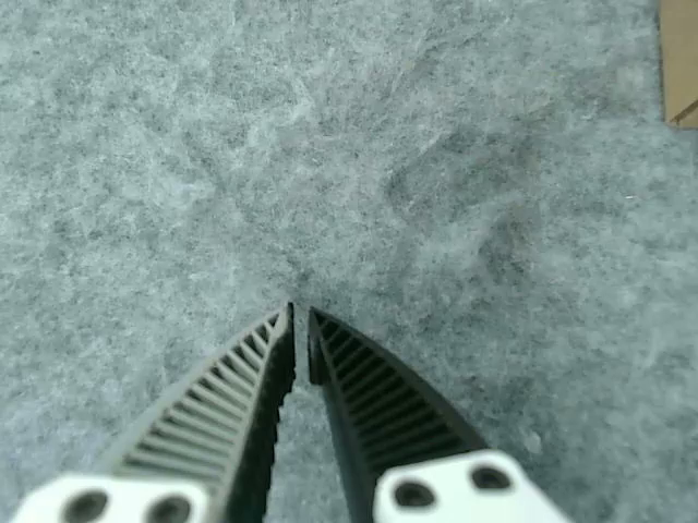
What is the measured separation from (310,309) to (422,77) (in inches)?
3.27

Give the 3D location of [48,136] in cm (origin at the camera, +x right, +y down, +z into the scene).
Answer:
(-9.4, -4.1, 15.5)

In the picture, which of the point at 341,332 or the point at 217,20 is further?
the point at 217,20

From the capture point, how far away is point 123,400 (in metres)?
0.139

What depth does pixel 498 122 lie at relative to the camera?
6.05 inches

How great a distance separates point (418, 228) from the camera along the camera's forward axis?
0.147 m

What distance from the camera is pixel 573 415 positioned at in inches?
5.33

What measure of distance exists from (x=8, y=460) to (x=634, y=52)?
224mm

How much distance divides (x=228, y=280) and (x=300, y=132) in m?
0.051

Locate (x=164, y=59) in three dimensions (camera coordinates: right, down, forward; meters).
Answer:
(-0.059, -0.067, 0.159)

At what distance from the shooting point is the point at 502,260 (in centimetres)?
14.5

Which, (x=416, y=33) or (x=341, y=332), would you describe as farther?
(x=416, y=33)

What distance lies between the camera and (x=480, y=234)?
0.146 meters

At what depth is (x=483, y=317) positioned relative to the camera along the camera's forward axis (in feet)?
0.463

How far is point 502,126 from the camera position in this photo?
15.3 cm

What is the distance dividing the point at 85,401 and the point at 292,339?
0.208 ft

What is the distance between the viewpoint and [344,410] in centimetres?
9.5

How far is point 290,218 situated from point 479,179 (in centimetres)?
5.8

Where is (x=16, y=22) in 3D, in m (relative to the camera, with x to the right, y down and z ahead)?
(-0.110, -0.082, 0.163)

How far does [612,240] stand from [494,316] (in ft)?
0.140
